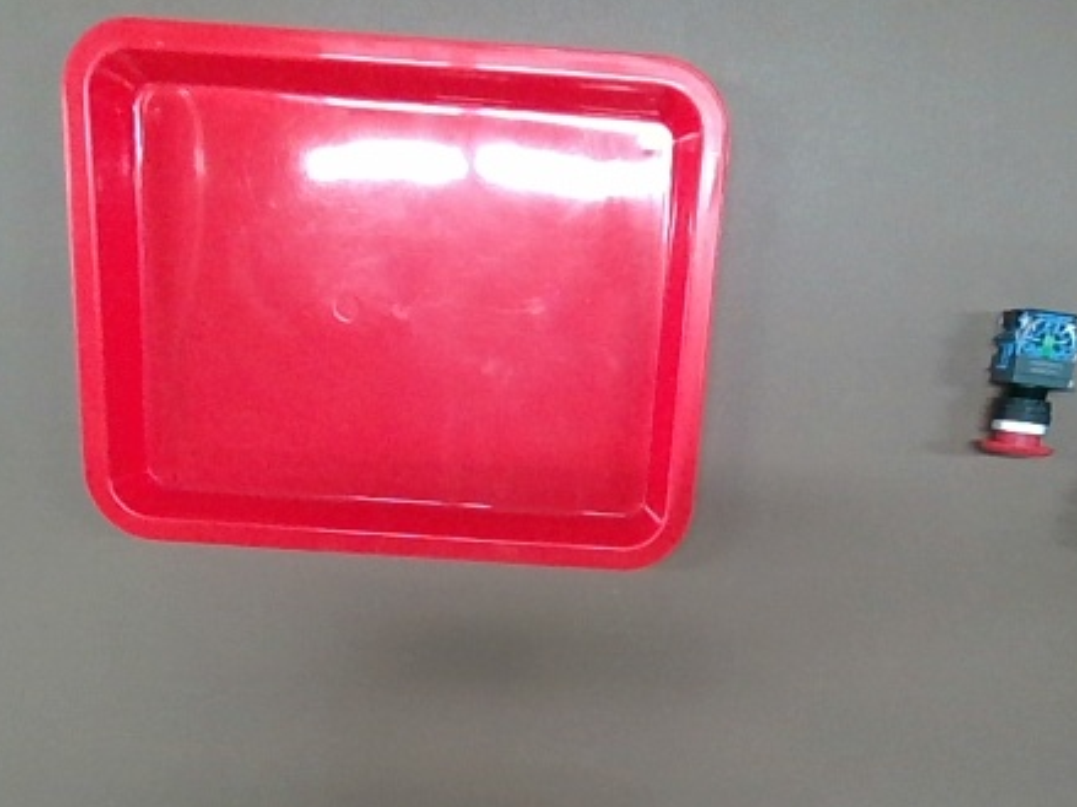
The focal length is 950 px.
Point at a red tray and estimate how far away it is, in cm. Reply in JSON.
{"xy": [393, 275], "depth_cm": 51.5}
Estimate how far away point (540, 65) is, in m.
0.464
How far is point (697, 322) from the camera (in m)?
0.498
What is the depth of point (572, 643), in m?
0.571
